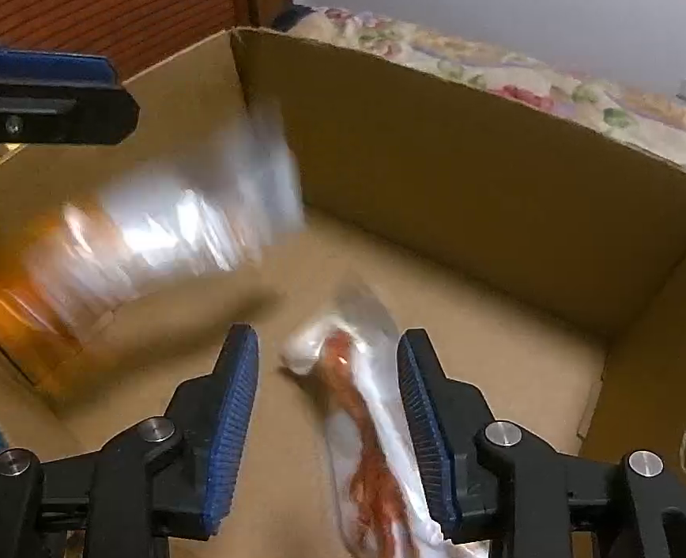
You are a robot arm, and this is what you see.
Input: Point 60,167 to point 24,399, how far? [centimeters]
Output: ~11.9 cm
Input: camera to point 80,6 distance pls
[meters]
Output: ~0.704 m
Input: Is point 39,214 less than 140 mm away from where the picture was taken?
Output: no
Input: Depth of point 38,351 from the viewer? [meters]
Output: ~0.240 m
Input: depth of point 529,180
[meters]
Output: ~0.230 m
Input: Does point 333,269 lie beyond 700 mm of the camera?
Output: no
